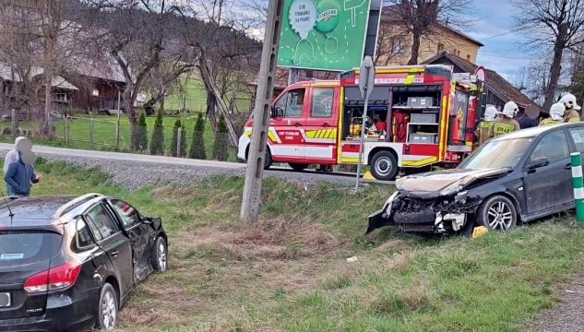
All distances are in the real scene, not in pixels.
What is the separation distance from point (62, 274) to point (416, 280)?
3487mm

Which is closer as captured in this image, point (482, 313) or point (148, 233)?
point (482, 313)

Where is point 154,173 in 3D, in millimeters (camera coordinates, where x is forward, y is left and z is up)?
(16867, 4071, -243)

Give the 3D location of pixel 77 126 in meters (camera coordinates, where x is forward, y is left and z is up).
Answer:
(34.61, 12.93, 2.34)

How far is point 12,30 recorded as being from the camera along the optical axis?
1045 inches

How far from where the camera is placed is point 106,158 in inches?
764

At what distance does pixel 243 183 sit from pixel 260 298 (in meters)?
7.97

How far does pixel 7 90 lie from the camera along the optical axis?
38.6 metres

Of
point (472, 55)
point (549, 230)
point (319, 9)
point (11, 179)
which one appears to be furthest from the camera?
point (472, 55)

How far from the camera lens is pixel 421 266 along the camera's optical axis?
6351mm

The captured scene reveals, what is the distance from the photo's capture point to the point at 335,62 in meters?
17.1

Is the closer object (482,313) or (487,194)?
(482,313)

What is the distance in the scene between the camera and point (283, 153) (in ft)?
50.0

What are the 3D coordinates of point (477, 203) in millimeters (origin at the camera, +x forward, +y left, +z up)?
(7979, -2695, -542)

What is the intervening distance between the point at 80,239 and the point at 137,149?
20605mm

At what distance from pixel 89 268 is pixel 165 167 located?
1152cm

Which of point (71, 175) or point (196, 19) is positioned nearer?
point (71, 175)

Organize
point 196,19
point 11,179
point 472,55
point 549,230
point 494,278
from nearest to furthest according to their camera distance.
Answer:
point 494,278 → point 549,230 → point 11,179 → point 196,19 → point 472,55

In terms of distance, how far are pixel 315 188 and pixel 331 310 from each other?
8.40 metres

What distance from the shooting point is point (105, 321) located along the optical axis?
599cm

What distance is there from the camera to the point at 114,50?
27.3 meters

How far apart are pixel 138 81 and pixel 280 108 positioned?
48.6 feet

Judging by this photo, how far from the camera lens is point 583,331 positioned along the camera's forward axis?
4.27 metres
